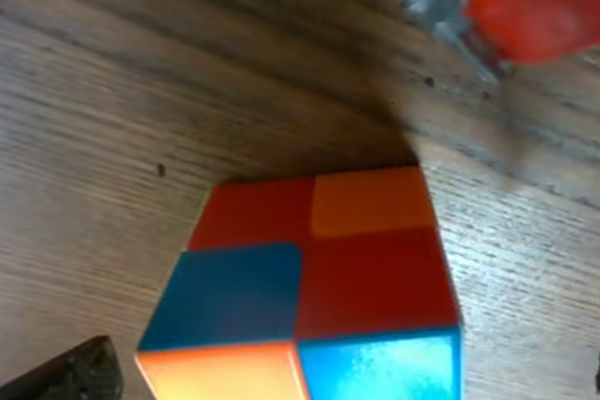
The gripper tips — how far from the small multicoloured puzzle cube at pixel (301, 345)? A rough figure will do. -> Approx. 1 inch
